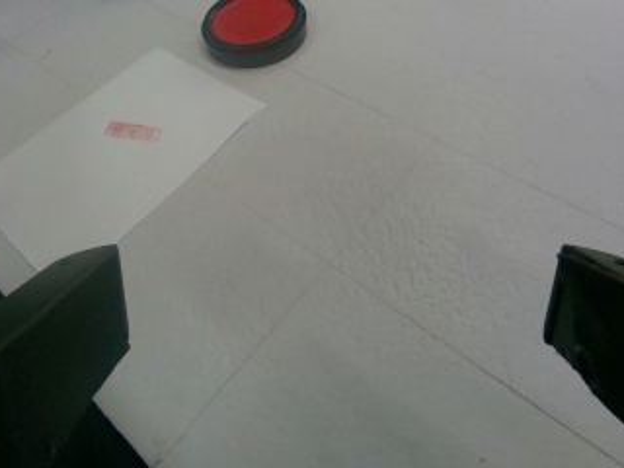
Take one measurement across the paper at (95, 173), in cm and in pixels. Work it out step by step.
Actual span: about 14.6 cm
Edge pixels: (9, 237), (219, 84)
Apparent span = sqrt((219 - 9)^2 + (237 - 84)^2) = 260 px
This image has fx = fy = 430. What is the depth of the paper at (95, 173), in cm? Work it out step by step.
Distance = focal length * actual span / apparent span = 430 * 14.6 / 260 = 24.1 cm
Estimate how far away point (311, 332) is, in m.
0.179
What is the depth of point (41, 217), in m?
0.225
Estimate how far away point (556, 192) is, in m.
0.200
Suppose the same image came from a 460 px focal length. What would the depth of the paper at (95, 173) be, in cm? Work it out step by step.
Distance = focal length * actual span / apparent span = 460 * 14.6 / 260 = 25.8 cm
